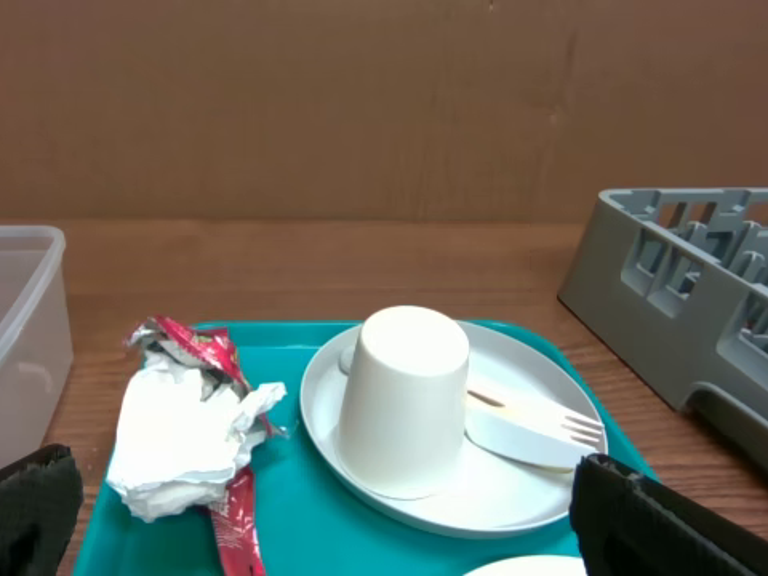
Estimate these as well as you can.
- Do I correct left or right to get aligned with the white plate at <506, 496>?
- Confirmed: right.
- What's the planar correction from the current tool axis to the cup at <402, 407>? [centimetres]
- Move the gripper 3.7 cm right and 9.2 cm down.
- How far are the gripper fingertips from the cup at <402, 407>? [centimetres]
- It's 16.6 cm.
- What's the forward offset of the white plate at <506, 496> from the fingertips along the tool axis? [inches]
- 5.3 in forward.
